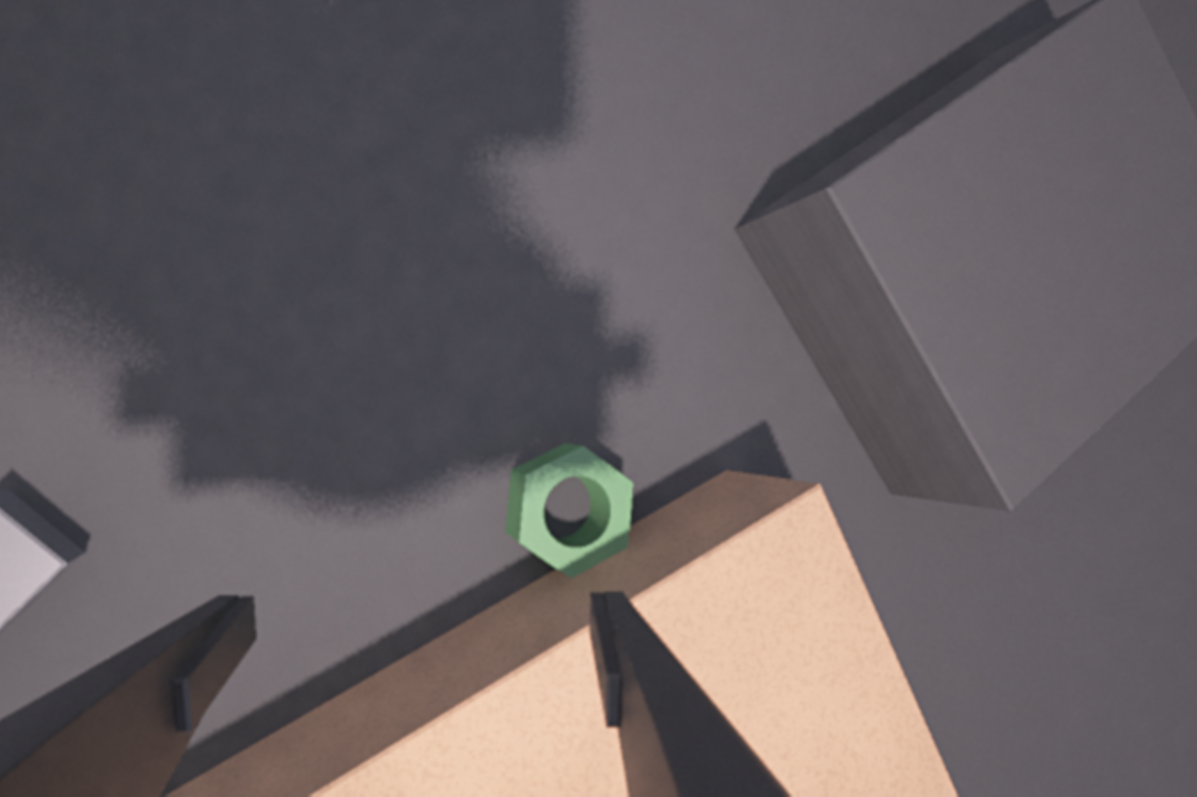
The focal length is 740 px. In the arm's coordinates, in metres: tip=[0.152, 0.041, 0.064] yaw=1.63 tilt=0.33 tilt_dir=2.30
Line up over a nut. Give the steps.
Nut: at (599, 523)
Spot straight below the gripper: (384, 536)
Offset right in the image ≈ 0.061 m
Offset up in the image ≈ 0.002 m
Image right, in the arm's axes = (cos(yaw), sin(yaw)) = (cos(1.63), sin(1.63)) = (-0.059, 0.998)
Image up, in the arm's axes = (-sin(yaw), cos(yaw)) = (-0.998, -0.059)
Move = offset right * image right + offset up * image up = 0.061 * (-0.059, 0.998) + 0.002 * (-0.998, -0.059) = (-0.006, 0.061) m
Target = tip + move = (0.152, 0.041) + (-0.006, 0.061) = (0.146, 0.102) m
Distance to move = sqrt((-0.006)^2 + 0.061^2) = 0.061 m
Lined up before moving (within 0.02 m)? 0.061 >= 0.02, so no
